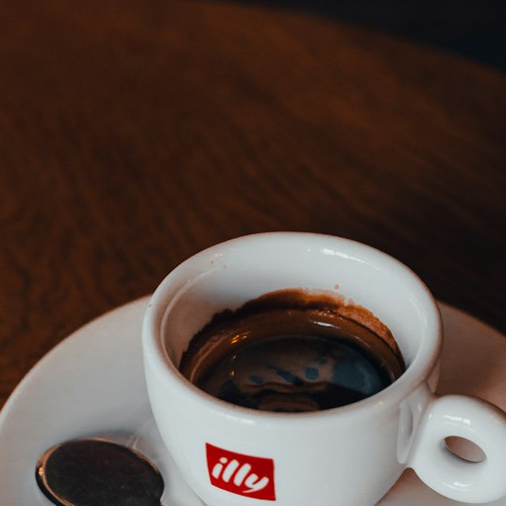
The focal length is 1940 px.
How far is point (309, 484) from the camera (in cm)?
38.2
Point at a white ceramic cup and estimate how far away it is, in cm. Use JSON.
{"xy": [319, 443], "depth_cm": 37.5}
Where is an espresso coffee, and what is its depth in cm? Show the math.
Position in the image: (294, 355)
Opposite edges: (182, 358), (399, 352)
Size in pixels = √((399 − 182)² + (358 − 352)²) = 217 px
Physical size ≈ 4.7 cm
Depth = focal length × physical size / size in pixels = 1940 × 4.7 / 217 = 42.0 cm
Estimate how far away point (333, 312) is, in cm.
41.8
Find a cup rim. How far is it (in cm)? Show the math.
Position in the image: (303, 237)
Opposite edges: (146, 317), (443, 334)
Size in pixels = √((443 − 146)² + (334 − 317)²) = 297 px
Physical size ≈ 6.1 cm
Depth = focal length × physical size / size in pixels = 1940 × 6.1 / 297 = 39.8 cm
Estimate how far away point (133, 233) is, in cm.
51.2
